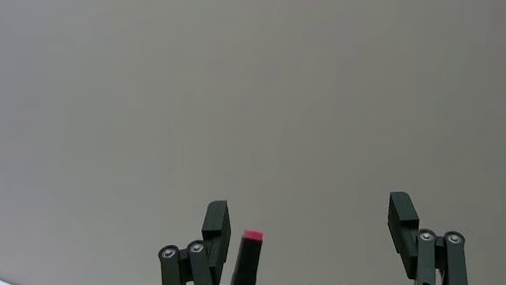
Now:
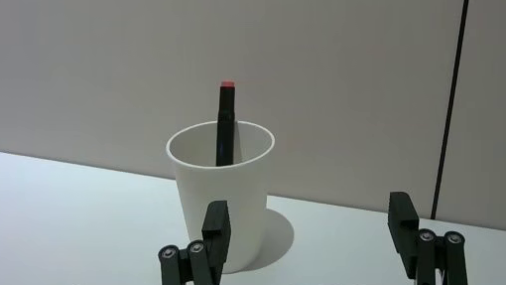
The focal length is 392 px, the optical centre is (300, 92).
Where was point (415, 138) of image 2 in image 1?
out of view
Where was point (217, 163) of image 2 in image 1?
out of view
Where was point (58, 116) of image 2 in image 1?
[28, 222]
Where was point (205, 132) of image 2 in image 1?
out of view
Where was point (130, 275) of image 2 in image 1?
out of view
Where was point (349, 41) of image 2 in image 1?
[425, 199]
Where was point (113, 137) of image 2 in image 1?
[88, 263]
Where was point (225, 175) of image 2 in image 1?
out of view
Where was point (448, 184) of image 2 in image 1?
out of view
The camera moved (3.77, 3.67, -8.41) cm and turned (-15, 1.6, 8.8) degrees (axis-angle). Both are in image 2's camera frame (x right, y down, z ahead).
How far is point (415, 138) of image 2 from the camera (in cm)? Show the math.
In image 1: out of view, so can't triangulate
Depth by eye ≈ 38.0 cm
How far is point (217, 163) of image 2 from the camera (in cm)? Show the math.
In image 1: out of view, so can't triangulate
Depth by eye ≈ 35.0 cm
